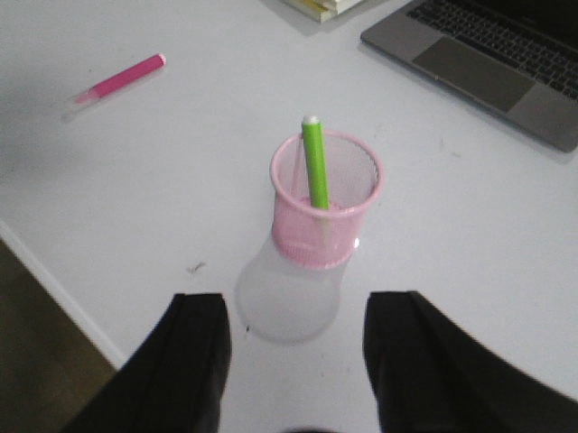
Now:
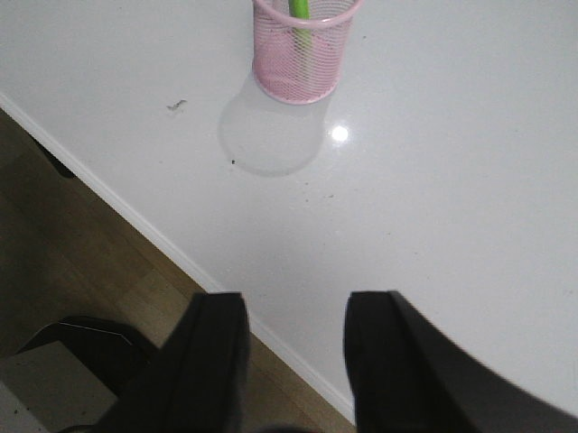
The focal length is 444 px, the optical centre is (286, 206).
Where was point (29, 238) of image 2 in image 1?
[34, 349]
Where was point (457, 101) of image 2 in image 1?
[471, 268]
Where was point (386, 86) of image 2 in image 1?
[401, 250]
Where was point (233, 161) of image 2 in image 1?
[248, 328]
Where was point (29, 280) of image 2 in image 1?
[28, 396]
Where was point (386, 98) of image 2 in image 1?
[400, 263]
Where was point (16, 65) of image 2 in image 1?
[48, 224]
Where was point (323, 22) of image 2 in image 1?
[341, 211]
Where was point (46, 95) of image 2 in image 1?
[73, 255]
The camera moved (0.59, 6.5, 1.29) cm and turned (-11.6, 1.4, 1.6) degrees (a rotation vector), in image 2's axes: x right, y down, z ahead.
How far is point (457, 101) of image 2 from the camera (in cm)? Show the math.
Match in image 1: (471, 268)
Lens distortion: small
With the camera's turn undone = (471, 268) rotated by (11.6, -1.4, -1.6) degrees = (458, 173)
Parallax in y = 173 - 101 = 72 px
Pixels from centre = 173 - 206 = -33 px
Depth = (focal length * move down - pixels from centre * move ahead) / parallax = (444 * 6.5 - (-33) * 1.29) / 72 = (2886 - (-42.57)) / 72 = 2928.57 / 72 = 40.7 cm
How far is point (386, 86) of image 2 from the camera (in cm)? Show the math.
Match in image 1: (401, 250)
Lens distortion: small
With the camera's turn undone = (401, 250) rotated by (11.6, -1.4, -1.6) degrees = (390, 157)
Parallax in y = 157 - 86 = 71 px
Pixels from centre = 157 - 206 = -49 px
Depth = (focal length * move down - pixels from centre * move ahead) / parallax = (444 * 6.5 - (-49) * 1.29) / 71 = (2886 - (-63.21)) / 71 = 2949.21 / 71 = 41.5 cm
